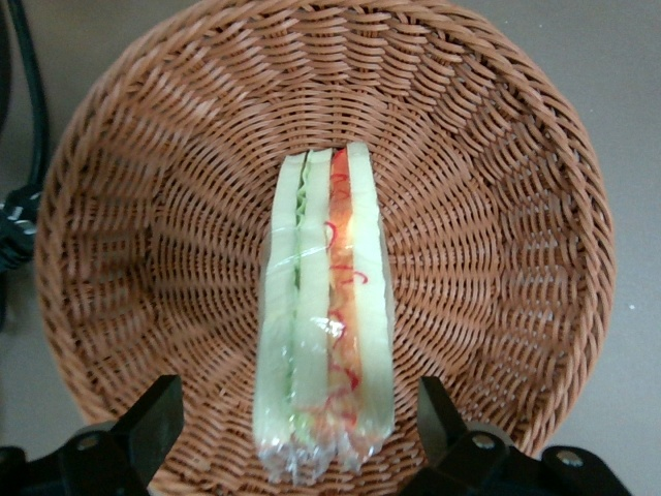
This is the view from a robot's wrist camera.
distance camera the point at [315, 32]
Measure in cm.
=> 20.3 centimetres.
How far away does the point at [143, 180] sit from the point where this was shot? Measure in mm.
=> 231 millimetres.
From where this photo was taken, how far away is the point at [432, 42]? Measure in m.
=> 0.197 metres.
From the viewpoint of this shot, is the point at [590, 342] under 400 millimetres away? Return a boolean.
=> True
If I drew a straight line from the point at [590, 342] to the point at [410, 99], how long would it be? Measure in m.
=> 0.162 metres.
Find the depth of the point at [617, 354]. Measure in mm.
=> 266 millimetres.
